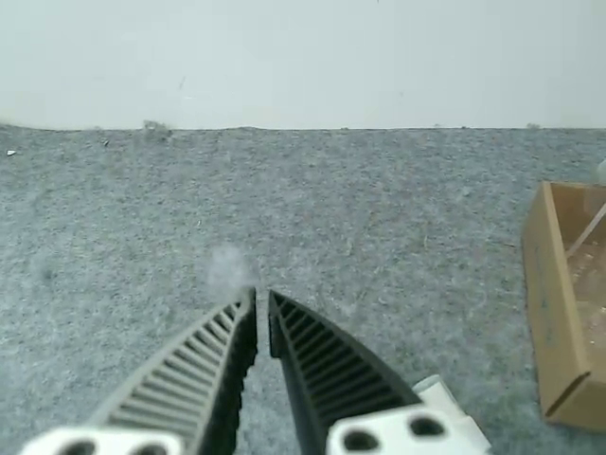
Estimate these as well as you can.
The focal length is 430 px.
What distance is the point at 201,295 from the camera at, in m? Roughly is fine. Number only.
0.31
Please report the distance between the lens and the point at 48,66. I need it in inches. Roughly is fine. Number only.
17
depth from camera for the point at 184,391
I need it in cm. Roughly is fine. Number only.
9
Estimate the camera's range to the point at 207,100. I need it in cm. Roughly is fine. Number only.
46
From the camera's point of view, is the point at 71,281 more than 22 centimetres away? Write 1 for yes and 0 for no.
1
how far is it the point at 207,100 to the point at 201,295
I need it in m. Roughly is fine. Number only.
0.24
